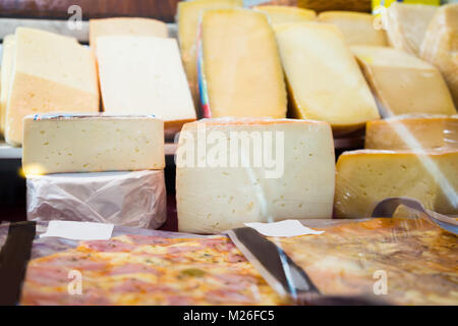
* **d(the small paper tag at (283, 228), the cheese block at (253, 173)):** 6.4 centimetres
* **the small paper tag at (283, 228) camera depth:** 46.8 centimetres
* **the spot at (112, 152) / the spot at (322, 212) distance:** 22.4 centimetres
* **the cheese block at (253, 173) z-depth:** 50.0 centimetres
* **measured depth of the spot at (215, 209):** 50.2 centimetres
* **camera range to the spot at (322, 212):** 52.2 centimetres
